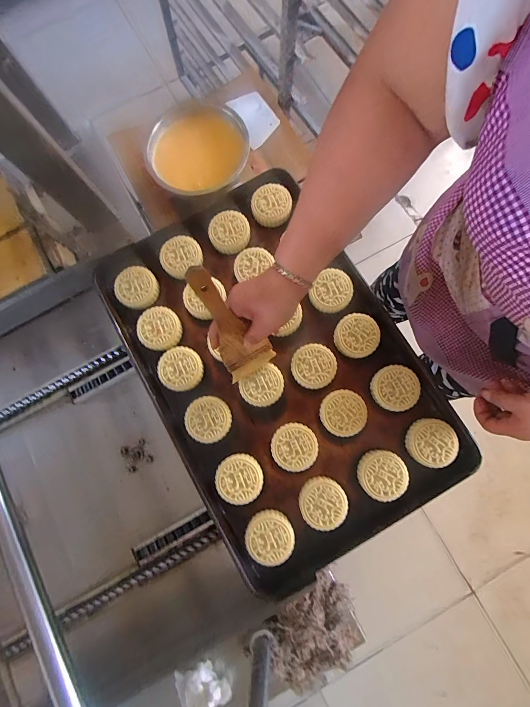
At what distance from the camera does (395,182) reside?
1.073 ft

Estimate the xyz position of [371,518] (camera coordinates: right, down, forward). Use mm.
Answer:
(160, 246, 471)

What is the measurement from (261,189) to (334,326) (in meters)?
0.276

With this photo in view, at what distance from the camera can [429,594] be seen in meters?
1.154

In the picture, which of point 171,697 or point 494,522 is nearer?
point 171,697

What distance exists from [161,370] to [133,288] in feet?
0.497

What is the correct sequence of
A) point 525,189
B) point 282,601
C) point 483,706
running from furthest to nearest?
point 483,706
point 282,601
point 525,189

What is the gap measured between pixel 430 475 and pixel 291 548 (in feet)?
0.781

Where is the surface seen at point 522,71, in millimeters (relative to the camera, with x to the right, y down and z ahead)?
(151, -165, 185)

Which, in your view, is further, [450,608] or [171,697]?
[450,608]

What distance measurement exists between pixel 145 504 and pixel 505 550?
1.266 m

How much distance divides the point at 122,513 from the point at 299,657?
0.346m

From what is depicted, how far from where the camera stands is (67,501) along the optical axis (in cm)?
55.3

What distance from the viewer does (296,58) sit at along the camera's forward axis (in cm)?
71.3

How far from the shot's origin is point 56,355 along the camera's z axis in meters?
0.576

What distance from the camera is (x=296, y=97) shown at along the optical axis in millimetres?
773

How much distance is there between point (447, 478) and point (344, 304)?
30.9 cm

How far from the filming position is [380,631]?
3.554 feet

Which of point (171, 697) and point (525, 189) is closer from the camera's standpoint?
point (525, 189)

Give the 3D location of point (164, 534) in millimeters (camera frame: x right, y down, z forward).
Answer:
(-161, 289, 502)

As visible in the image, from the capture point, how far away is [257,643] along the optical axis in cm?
46.1

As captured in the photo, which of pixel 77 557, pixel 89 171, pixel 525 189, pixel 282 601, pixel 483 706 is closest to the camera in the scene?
pixel 525 189

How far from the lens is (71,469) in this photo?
1.837 feet
